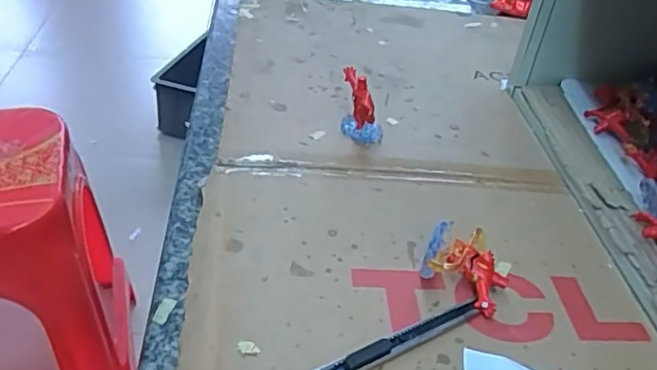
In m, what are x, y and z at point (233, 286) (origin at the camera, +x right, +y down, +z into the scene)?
(-0.055, 0.059, 0.341)

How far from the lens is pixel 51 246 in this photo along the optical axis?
764 mm

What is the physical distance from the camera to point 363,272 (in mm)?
361

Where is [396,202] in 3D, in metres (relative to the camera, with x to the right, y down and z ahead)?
(0.048, 0.012, 0.416)

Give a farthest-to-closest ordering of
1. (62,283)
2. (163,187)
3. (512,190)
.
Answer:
(163,187) > (62,283) > (512,190)

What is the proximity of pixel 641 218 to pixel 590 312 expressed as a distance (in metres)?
0.091

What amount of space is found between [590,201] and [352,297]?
0.671ft

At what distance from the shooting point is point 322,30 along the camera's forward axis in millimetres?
639

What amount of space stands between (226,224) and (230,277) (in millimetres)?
45

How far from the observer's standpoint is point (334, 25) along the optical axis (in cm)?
65.9

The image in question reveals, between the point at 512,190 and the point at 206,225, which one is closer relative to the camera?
the point at 206,225

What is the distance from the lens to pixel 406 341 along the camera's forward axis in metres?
0.319

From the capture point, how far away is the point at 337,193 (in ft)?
1.374

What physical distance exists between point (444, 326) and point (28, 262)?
61.5cm

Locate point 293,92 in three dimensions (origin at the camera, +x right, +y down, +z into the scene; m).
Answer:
(-0.032, -0.084, 0.533)

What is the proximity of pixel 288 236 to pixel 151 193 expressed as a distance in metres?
1.341

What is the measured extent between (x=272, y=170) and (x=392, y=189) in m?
0.088

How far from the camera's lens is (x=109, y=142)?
1819 mm

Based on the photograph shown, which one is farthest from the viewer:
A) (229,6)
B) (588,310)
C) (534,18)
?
(229,6)

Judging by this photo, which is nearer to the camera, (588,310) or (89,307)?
(588,310)

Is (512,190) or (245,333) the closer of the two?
(245,333)

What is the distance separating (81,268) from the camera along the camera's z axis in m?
0.817

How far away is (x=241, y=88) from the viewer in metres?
0.529
